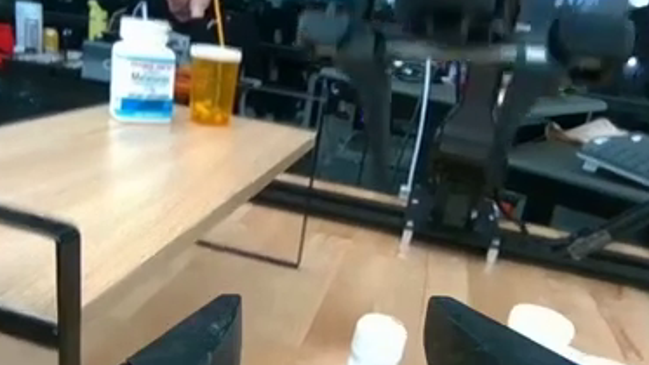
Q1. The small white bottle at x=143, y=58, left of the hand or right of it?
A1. left

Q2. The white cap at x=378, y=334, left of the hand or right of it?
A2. right

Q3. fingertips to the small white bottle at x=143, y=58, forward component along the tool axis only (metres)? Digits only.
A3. 0.396

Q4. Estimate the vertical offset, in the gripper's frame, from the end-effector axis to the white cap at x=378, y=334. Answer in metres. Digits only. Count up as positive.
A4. -0.134

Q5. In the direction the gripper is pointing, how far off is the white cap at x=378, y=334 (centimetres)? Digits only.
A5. 22.2

